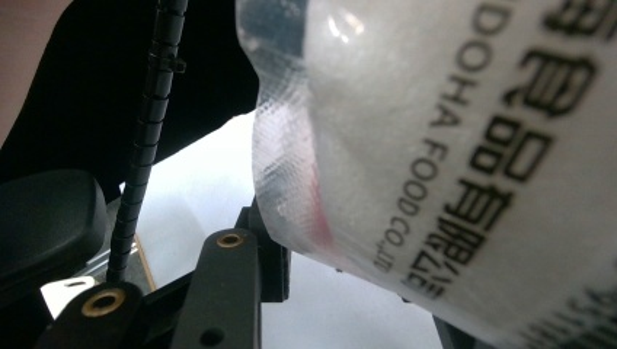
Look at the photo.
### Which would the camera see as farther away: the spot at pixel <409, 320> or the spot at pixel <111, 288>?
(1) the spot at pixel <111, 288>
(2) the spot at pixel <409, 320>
2

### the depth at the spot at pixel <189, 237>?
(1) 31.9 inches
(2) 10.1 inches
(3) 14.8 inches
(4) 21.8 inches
2

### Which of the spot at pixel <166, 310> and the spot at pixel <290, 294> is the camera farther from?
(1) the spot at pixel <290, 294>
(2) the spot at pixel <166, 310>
1

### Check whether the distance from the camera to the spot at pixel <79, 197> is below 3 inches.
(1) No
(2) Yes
1

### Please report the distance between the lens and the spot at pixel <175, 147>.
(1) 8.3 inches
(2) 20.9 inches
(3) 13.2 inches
3

